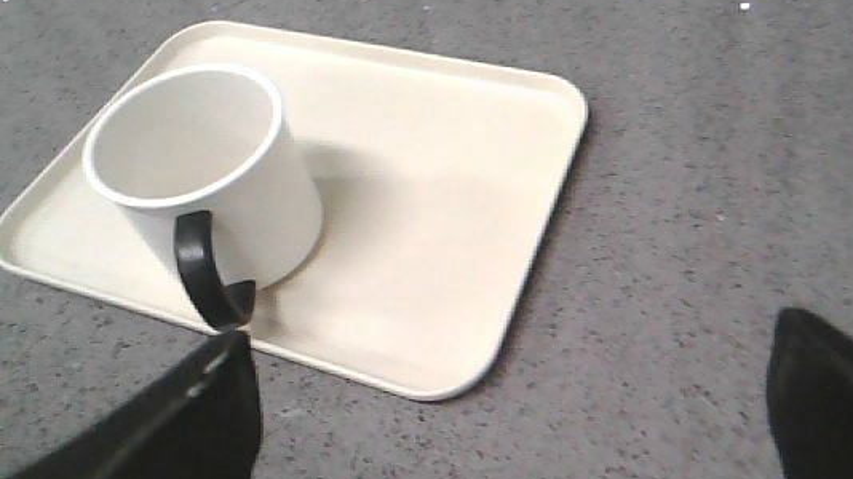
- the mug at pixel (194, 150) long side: 11.9 cm
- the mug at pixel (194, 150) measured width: 8.5 cm
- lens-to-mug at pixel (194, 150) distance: 43.0 cm
